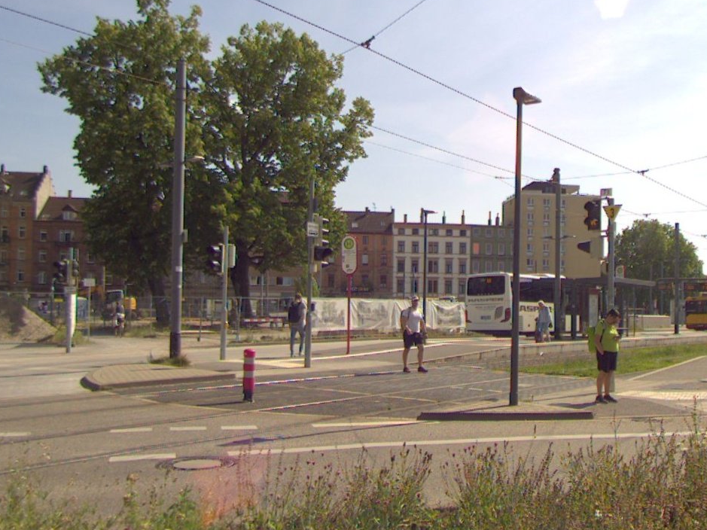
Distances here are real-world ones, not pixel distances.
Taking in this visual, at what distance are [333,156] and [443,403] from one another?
48.1 meters

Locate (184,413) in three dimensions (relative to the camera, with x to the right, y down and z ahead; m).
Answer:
(-2.32, 1.96, 10.27)

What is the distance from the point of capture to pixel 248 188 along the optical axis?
46249 mm

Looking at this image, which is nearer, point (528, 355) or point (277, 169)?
point (528, 355)

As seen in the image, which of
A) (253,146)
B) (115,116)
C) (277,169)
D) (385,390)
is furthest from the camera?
(253,146)

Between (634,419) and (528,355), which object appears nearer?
(634,419)

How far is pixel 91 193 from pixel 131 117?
10.8 meters

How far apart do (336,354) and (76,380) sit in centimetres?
822

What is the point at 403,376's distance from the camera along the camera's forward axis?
15.4 meters

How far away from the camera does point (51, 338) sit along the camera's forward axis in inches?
1178

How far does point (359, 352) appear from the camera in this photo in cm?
2142

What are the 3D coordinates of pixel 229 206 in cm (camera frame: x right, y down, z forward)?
(-746, -337, 4546)

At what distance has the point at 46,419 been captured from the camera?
960 cm

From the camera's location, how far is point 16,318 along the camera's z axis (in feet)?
119

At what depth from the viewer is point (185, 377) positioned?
48.7 ft

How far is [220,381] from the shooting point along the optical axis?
14.1 m

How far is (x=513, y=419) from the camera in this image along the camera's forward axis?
9.60 meters

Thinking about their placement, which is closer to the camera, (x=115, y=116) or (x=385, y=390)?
(x=385, y=390)

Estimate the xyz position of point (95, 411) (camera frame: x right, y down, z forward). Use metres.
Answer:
(-3.48, 1.91, 10.25)

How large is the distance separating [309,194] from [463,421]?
45076mm

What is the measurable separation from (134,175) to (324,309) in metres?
17.4

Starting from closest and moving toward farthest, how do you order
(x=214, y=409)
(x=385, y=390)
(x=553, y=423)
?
(x=553, y=423) < (x=214, y=409) < (x=385, y=390)

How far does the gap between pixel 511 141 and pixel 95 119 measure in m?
40.6
